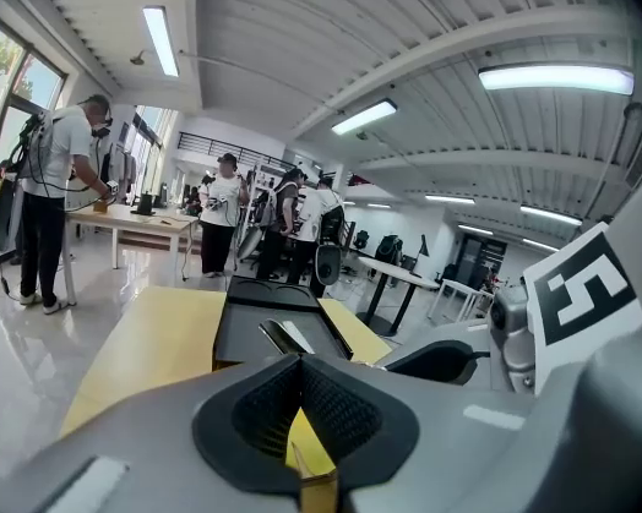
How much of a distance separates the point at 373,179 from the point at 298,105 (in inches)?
171.01

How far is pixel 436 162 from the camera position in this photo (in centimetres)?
458.6

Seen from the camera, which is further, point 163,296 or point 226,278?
point 226,278

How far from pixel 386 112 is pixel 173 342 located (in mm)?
4091

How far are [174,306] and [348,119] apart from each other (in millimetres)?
4398

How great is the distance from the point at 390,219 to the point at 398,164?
3153 mm

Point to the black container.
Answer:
(262, 327)

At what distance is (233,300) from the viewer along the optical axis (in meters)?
0.484

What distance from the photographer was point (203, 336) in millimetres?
444

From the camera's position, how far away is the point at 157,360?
297mm

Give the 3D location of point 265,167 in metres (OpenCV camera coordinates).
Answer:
(-1.566, -2.622, 4.960)

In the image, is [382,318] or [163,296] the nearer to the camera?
[163,296]

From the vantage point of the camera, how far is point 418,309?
545.4cm

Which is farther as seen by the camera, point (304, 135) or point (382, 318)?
point (304, 135)

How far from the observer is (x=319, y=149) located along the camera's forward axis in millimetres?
6416

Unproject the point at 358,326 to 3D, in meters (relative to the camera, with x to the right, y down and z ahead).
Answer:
(0.169, 0.307, 0.784)

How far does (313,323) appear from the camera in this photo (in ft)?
1.700

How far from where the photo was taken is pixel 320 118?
4.128 m
